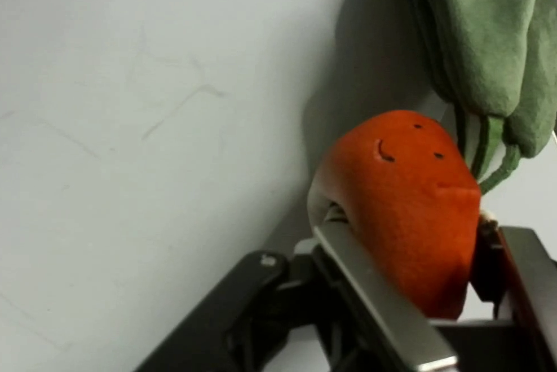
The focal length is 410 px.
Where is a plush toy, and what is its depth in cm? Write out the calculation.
Location: (403, 202)
Edges: (335, 143), (475, 253)
Apparent span = sqrt((475 - 335)**2 + (253 - 143)**2) = 178 px
True span ~ 5.9 cm
Distance from the camera = focal length * true span / apparent span = 410 * 5.9 / 178 = 13.6 cm
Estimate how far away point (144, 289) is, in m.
0.201
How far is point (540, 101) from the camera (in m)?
0.173
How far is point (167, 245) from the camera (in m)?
0.198
